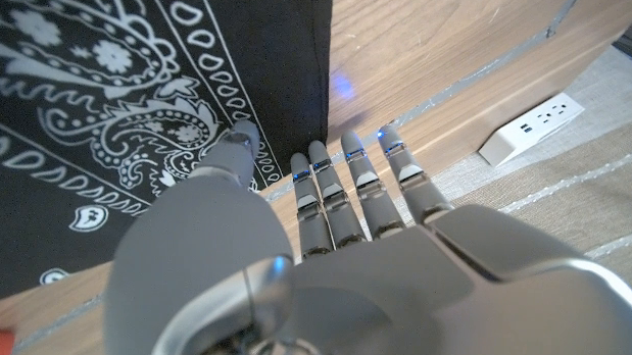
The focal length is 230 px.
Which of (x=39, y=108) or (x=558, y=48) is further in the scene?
(x=558, y=48)

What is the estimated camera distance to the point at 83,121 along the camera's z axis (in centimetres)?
10.0

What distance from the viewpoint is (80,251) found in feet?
0.509

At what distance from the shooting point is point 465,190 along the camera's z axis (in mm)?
454

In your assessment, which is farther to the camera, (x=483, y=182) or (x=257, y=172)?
(x=483, y=182)

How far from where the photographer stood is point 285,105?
14.8cm

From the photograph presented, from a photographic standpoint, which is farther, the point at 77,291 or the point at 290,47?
the point at 77,291

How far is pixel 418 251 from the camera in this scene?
64 millimetres

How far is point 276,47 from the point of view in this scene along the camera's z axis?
0.117 meters

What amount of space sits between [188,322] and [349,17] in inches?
5.77

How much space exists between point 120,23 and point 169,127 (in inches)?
1.86

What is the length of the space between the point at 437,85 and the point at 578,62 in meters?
0.319

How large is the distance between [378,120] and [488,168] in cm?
37.5

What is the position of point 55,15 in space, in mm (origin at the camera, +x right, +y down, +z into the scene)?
(-87, -49, 75)

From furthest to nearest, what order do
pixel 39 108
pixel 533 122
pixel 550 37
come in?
pixel 533 122 > pixel 550 37 > pixel 39 108

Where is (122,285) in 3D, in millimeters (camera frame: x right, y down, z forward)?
(-42, 22, 48)

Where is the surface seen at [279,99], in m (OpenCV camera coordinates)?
(-0.023, -0.045, 0.142)

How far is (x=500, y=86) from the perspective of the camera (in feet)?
0.951

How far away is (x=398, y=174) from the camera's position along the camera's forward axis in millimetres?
123

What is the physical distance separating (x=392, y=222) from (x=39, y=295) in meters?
0.274

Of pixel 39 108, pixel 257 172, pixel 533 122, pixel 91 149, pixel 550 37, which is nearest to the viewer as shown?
pixel 39 108

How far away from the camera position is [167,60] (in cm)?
9.9
